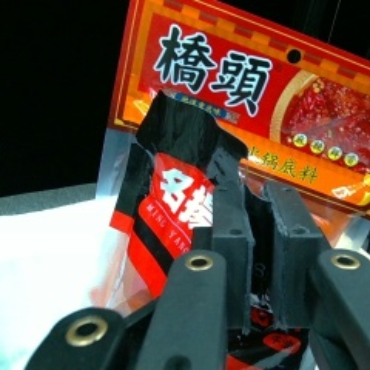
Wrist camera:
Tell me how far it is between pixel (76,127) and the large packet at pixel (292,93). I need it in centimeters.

109.5

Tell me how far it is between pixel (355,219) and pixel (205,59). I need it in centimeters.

13.8

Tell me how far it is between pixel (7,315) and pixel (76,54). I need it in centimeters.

96.1

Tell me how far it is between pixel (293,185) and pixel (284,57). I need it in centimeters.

7.7

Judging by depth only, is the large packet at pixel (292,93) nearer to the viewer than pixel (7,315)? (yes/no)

Yes.

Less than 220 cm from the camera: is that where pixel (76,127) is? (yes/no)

Yes.

